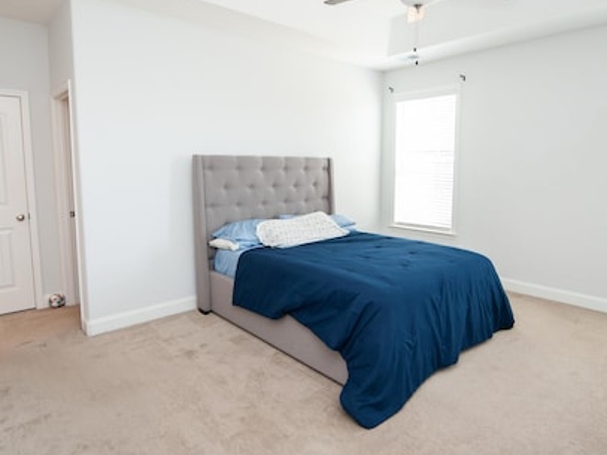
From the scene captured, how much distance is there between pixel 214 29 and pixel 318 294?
2.69m

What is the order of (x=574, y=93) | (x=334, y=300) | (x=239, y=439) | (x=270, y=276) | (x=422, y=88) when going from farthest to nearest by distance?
(x=422, y=88) > (x=574, y=93) > (x=270, y=276) > (x=334, y=300) > (x=239, y=439)

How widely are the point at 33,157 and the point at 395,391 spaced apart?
368 centimetres

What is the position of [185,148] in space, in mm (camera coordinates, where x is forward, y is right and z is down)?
(3710, -1059, -726)

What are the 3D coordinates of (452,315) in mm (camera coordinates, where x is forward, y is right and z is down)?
(2736, 1018, 590)

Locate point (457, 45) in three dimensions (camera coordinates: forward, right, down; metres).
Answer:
(4.00, 1.59, -1.87)

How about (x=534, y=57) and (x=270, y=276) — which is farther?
(x=534, y=57)

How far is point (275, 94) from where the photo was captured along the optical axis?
4.28m

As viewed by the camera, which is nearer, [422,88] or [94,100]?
[94,100]

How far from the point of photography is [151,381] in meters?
2.69

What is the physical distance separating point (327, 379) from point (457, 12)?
3521 millimetres

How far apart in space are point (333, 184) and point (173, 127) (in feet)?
6.49

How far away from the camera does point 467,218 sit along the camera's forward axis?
4581 mm

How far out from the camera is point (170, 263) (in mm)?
3746

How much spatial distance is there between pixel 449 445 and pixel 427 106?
3913 millimetres

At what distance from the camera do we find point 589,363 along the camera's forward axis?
2774 mm

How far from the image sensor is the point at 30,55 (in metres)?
3.68

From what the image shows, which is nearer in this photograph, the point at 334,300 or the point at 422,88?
the point at 334,300

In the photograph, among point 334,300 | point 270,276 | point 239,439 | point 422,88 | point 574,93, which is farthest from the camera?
point 422,88

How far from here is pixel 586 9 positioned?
10.0 ft

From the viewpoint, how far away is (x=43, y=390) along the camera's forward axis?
2601mm

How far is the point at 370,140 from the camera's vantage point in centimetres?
534

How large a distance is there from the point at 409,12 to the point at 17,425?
325 cm
